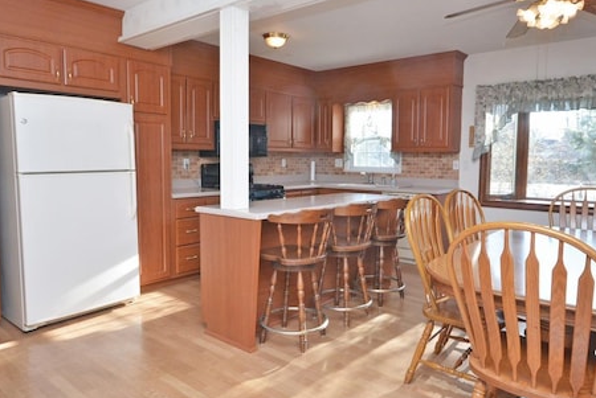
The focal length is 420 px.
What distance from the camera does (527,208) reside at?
4.40 meters

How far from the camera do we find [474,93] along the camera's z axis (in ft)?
15.6

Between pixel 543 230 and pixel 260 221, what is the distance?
65.1 inches

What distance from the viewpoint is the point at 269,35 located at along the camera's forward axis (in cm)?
381

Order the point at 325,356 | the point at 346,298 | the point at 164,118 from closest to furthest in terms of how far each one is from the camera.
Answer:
the point at 325,356 → the point at 346,298 → the point at 164,118

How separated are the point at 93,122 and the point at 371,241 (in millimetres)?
2326

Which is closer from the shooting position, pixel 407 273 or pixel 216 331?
pixel 216 331

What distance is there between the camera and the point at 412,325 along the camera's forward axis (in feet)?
10.2

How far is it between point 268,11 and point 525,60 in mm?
3089

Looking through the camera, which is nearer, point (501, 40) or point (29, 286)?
point (29, 286)

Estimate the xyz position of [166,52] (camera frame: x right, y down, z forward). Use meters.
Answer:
(-1.21, -1.36, 3.93)

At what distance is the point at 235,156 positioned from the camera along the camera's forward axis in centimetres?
286

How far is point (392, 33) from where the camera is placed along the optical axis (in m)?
3.97

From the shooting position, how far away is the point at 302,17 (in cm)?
355

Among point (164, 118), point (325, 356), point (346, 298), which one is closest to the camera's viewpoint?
point (325, 356)

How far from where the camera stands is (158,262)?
13.1 feet

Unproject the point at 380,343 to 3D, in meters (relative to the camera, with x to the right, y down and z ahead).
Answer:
(0.56, 0.96, 2.82)

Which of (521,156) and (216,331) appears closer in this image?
(216,331)

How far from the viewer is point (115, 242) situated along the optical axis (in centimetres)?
343

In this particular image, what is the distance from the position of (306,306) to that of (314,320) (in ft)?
0.56

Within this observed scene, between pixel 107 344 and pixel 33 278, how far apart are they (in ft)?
2.38

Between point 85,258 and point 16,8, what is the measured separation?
1.84 m

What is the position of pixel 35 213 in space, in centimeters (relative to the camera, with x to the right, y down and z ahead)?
(-181, 10, 300)
